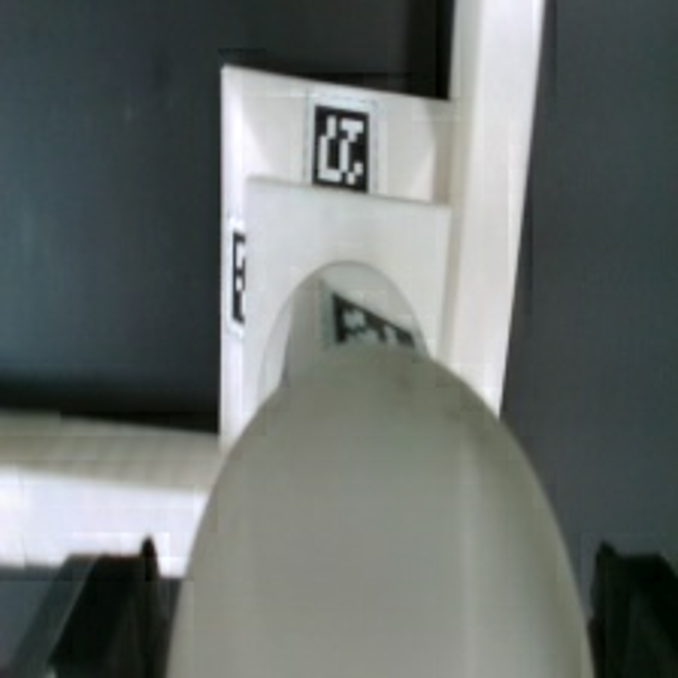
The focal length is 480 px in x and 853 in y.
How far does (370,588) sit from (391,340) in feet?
0.163

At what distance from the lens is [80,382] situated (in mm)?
198

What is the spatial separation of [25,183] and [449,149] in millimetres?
163

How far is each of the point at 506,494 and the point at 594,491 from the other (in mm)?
188

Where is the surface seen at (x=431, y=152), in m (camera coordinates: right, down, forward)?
(0.033, -0.038, 0.178)

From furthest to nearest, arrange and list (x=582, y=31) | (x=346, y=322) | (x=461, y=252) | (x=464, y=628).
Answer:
1. (x=582, y=31)
2. (x=461, y=252)
3. (x=346, y=322)
4. (x=464, y=628)

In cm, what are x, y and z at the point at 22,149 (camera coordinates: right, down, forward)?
(-12.2, -3.9, 18.2)

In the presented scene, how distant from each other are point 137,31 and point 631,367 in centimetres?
22.2

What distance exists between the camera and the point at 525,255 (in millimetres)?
204

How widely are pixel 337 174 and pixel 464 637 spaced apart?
0.126 m

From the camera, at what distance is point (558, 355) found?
21.3 centimetres

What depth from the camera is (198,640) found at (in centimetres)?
6.5

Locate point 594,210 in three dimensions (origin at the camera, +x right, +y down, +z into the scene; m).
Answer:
(0.106, -0.029, 0.203)

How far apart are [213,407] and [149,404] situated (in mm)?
26

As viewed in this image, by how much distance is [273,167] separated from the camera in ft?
0.560

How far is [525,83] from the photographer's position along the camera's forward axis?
159 millimetres

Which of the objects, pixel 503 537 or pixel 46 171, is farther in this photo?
pixel 46 171

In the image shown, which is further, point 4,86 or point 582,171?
point 582,171

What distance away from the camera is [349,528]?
0.063 m

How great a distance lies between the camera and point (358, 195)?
0.432 ft

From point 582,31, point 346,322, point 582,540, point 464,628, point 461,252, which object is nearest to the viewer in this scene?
point 464,628

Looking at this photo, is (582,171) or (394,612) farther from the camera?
(582,171)

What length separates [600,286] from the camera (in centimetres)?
20.9
